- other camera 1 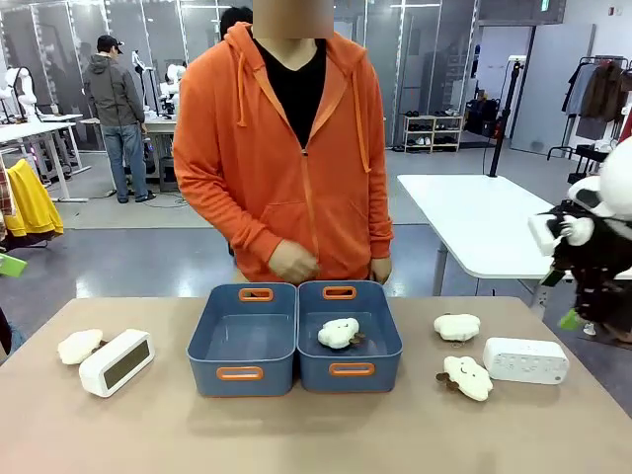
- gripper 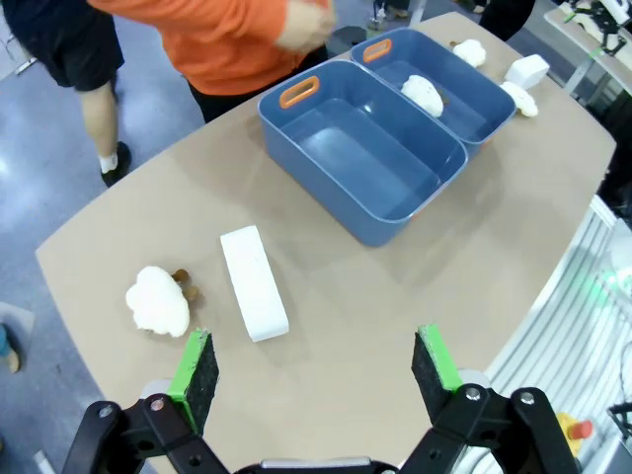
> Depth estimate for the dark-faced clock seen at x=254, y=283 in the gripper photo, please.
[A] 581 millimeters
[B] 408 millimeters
[B] 408 millimeters
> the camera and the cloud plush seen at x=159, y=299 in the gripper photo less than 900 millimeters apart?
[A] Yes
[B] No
[A] Yes
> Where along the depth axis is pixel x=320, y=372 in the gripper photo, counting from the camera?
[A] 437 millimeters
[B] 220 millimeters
[A] 437 millimeters
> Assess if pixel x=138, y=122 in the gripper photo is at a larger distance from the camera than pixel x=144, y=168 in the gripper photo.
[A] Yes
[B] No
[A] Yes
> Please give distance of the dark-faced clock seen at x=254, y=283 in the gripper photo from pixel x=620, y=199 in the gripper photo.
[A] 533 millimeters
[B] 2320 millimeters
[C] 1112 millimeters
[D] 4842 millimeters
[B] 2320 millimeters
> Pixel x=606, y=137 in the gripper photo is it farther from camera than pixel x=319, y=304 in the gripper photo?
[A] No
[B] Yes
[B] Yes
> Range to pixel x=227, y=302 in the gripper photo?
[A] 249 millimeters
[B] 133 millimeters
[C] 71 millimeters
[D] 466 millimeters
[D] 466 millimeters
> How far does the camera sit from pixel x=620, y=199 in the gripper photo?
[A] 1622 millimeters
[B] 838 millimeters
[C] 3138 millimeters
[A] 1622 millimeters
